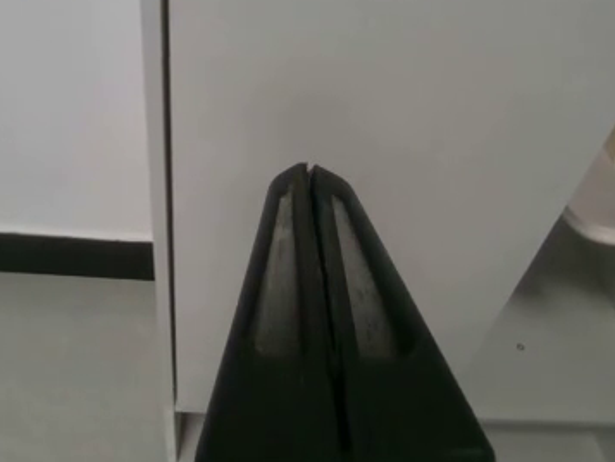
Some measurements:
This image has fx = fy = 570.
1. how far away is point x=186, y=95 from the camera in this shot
about 27 centimetres
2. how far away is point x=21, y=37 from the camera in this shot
about 53 centimetres
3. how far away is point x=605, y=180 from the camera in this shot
about 47 centimetres
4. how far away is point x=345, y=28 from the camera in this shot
about 25 centimetres
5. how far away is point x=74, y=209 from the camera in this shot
about 68 centimetres
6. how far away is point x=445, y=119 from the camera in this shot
about 30 centimetres
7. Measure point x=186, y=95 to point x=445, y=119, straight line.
about 13 centimetres
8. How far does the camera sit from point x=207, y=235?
about 33 centimetres
